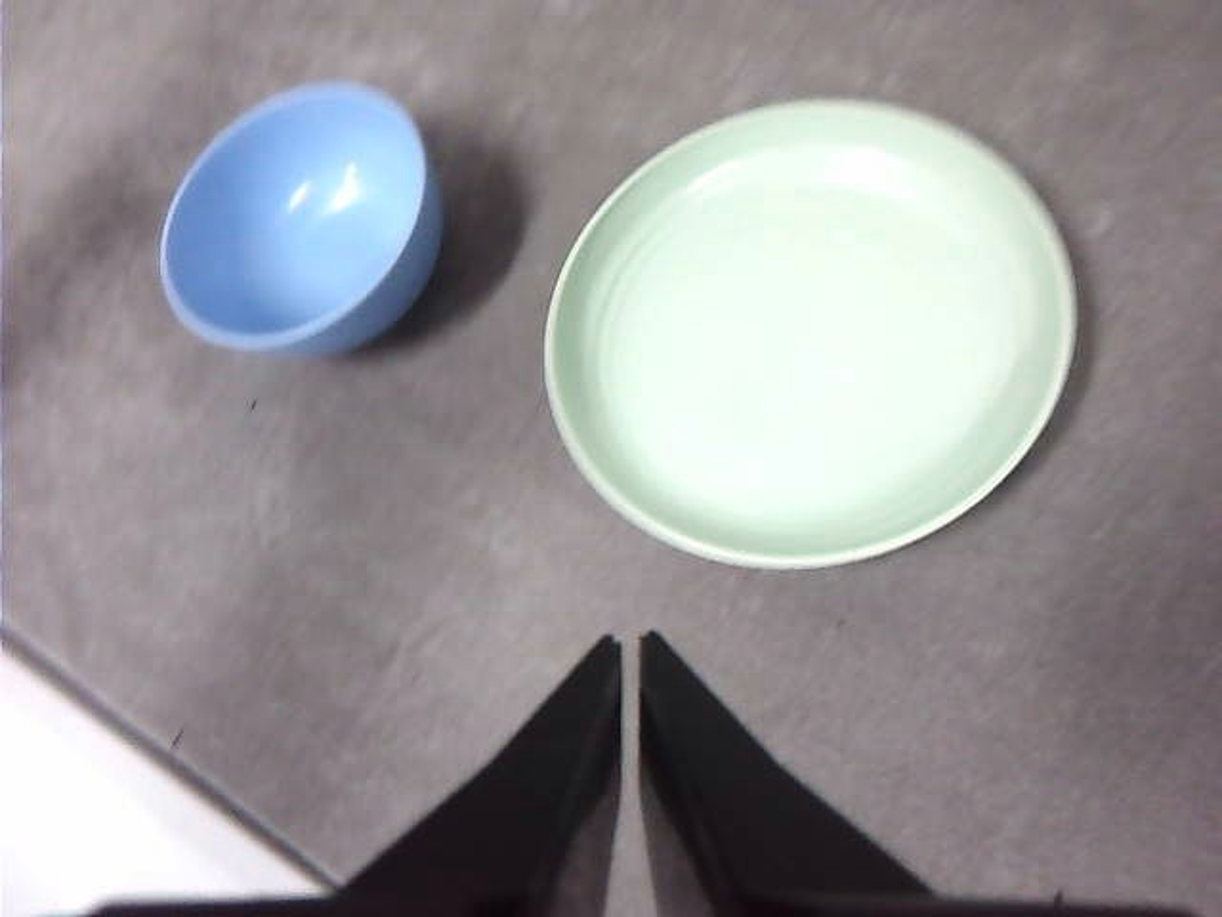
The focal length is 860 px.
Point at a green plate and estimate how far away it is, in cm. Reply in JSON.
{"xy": [810, 331], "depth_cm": 35.4}
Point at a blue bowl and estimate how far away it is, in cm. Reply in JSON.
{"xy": [300, 218], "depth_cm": 43.3}
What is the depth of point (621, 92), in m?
0.43
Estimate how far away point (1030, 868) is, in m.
0.28
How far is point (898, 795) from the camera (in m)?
0.29
